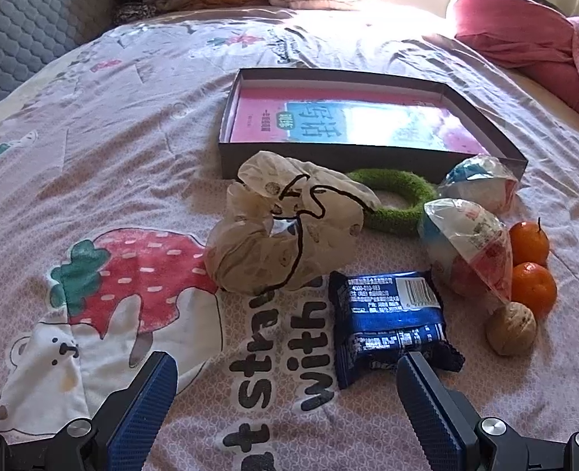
1. In this picture, how far from the camera is the point at (173,228) (millimetres)?
231
2. distance from camera to the point at (543,346) (millimetres)?
171
3. So how far is the point at (134,287) from the point at (34,35) (millimetres)?
903
4. What's the depth to the point at (34,35) (millimetres)?
603
5. Tell me how far into the scene the point at (114,435) sits, measured from the camera. (in millimetres)
64
6. depth of the point at (45,294)
(in millimetres)
179
7. If I'm looking through this camera, how far away is the point at (134,287) (millimetres)?
191
8. How far away from the viewer does the point at (240,258) sit (millimetres)?
185
